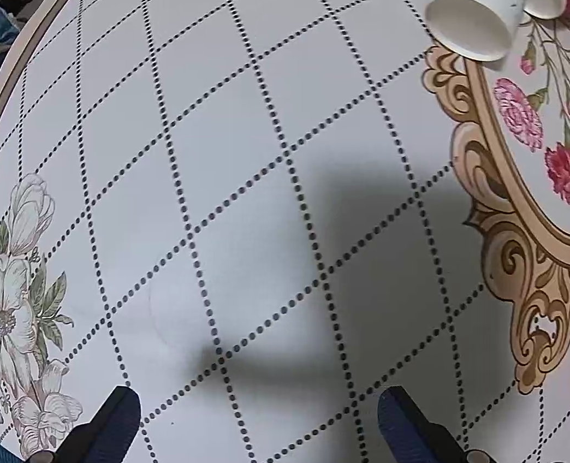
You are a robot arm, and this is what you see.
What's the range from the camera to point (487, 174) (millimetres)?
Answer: It's roughly 196mm from the lens.
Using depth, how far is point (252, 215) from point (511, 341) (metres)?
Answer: Approximately 0.19m.
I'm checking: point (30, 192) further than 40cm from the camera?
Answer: No.
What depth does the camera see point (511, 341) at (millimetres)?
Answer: It's about 177mm away.
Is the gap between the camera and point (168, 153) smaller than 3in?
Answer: No.
